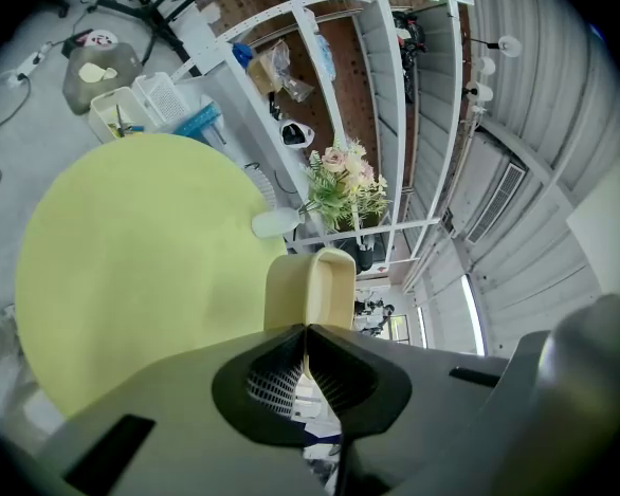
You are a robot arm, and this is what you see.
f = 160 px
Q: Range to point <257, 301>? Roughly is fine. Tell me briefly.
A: Estimated at 0.4 meters.
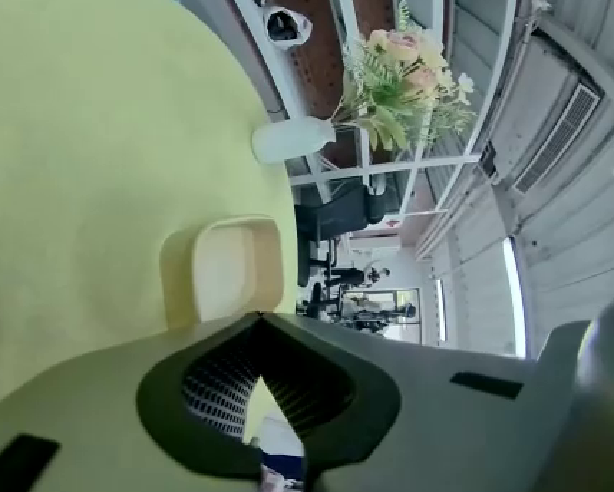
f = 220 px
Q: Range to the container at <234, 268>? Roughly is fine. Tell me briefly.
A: Estimated at 0.3 meters.
